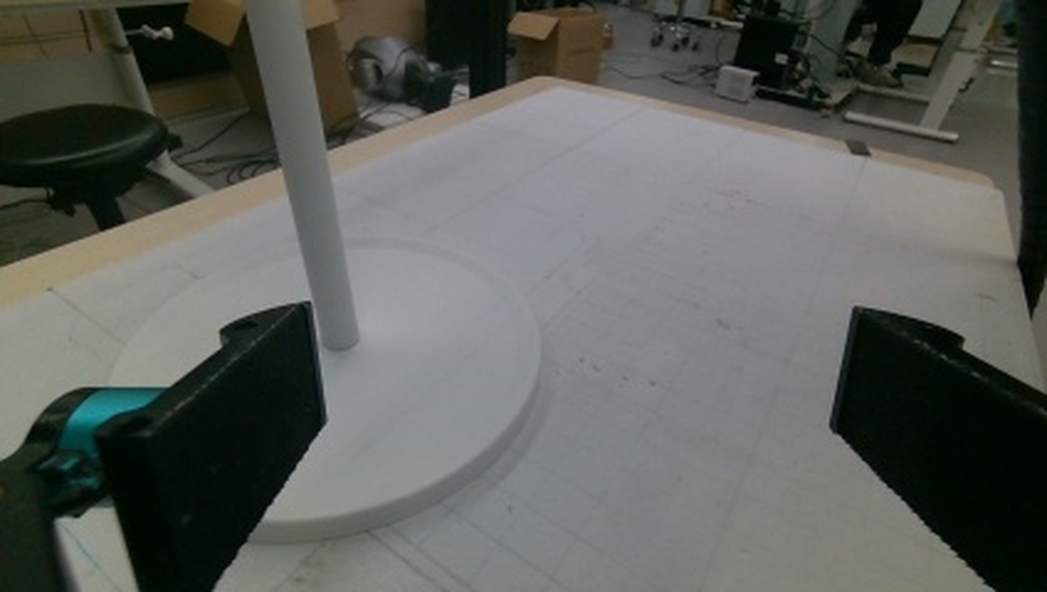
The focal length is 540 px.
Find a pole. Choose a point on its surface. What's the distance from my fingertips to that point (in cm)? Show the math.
Where the fingertips would meet: pixel (569, 331), depth: about 11.4 cm
Pole: pixel (302, 173), depth: about 22.0 cm
Ahead = object depth - fingertip depth = 22.0 - 11.4 = 10.6 cm
Right of the fingertips: about -10.1 cm
Down from the fingertips: about -5.8 cm
Straight-line distance = sqrt(ahead^2 + right^2 + down^2) = sqrt(10.6^2 + (-10.1)^2 + (-5.8)^2) = 15.7 cm
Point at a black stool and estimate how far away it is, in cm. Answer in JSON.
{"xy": [75, 141], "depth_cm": 97.8}
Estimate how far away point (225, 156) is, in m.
1.926
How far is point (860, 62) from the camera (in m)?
3.071
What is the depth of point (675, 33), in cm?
366.0
